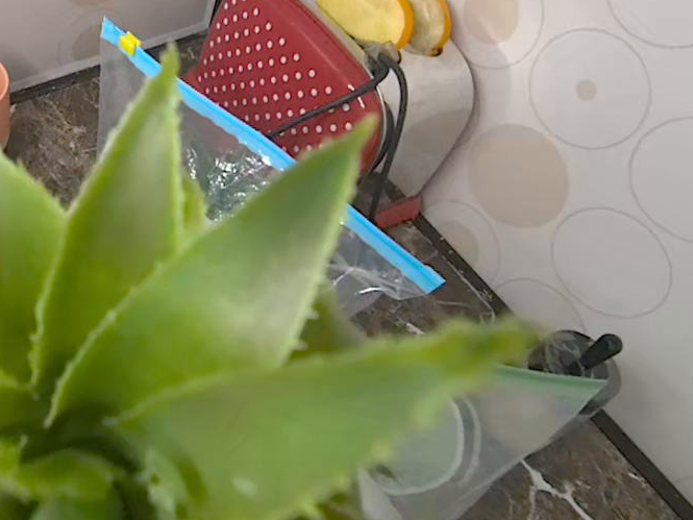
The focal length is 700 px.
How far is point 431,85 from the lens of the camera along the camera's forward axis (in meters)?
0.745

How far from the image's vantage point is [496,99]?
0.811 m

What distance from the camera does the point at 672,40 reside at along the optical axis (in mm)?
690

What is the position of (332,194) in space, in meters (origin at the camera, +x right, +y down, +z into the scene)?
(-0.002, -0.007, 0.089)

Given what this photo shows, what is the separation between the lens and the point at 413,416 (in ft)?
0.256

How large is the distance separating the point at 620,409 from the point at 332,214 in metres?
0.818

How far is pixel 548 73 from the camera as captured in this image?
2.518 ft

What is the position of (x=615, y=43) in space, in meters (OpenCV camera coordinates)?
(0.211, -0.176, 0.718)

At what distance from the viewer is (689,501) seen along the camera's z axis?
0.839 metres

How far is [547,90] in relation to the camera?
773mm

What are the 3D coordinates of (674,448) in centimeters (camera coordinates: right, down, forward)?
(28.3, 16.4, 83.0)

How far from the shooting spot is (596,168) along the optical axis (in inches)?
30.53

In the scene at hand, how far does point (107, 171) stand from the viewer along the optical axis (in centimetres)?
9.3
